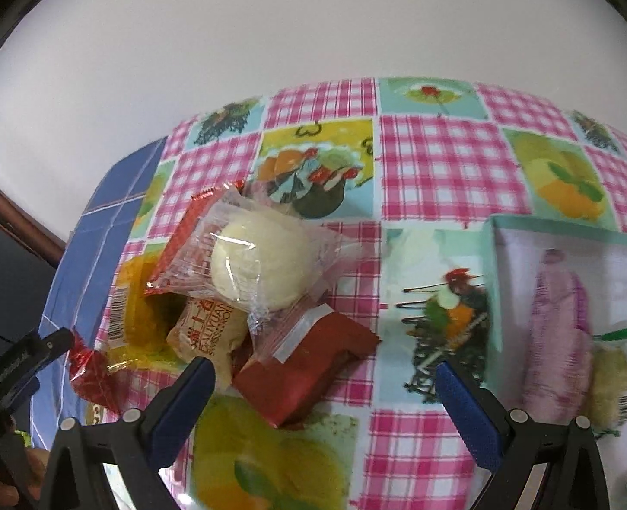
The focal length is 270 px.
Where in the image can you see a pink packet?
[555, 335]

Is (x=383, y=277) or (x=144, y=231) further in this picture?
(x=144, y=231)

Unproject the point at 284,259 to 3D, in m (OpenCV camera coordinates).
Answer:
(-0.014, 0.002, 0.129)

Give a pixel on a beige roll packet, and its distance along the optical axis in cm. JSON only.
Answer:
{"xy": [208, 338], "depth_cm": 14.2}

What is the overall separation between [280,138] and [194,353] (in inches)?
8.34

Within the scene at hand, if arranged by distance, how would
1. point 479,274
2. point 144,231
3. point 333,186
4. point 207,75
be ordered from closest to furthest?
point 479,274 < point 333,186 < point 144,231 < point 207,75

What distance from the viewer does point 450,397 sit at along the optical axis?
8.1cm

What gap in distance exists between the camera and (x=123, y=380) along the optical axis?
7.03 inches

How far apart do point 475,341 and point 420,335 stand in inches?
1.39

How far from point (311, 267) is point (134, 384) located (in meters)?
0.191

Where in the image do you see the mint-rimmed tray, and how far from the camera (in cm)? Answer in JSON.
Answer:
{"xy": [493, 288], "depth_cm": 11.7}

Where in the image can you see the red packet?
(91, 372)

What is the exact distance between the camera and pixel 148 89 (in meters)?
0.305

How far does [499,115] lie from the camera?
0.198 meters

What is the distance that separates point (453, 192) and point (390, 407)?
155 millimetres

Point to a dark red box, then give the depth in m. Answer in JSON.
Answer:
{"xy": [307, 368], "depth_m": 0.126}

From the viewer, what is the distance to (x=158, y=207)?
0.272 m

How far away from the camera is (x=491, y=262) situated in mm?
125

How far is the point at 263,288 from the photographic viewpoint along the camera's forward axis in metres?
0.122

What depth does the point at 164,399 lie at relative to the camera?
6.8cm

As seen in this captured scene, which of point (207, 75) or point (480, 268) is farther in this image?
point (207, 75)

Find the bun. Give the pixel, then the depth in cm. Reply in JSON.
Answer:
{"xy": [257, 271], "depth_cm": 12.1}

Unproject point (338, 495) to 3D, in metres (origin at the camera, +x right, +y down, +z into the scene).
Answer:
(0.013, 0.135, 0.105)
